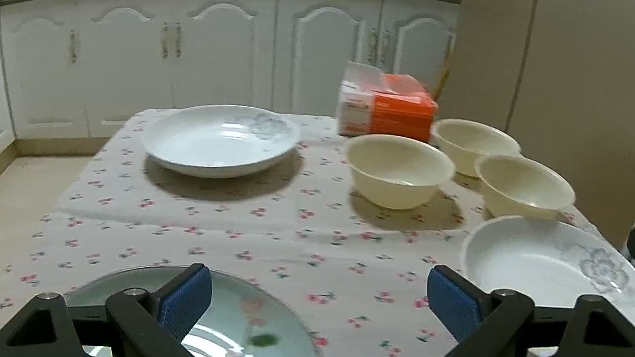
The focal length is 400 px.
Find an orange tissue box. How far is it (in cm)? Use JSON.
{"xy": [376, 101], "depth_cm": 45.7}
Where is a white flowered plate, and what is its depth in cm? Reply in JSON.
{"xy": [206, 140], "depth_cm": 44.1}
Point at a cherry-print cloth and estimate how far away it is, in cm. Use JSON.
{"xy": [350, 264], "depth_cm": 28.1}
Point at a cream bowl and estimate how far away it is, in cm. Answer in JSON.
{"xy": [410, 162], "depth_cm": 40.4}
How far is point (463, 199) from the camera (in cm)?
37.6
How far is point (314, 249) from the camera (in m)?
0.29
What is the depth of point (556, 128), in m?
0.62
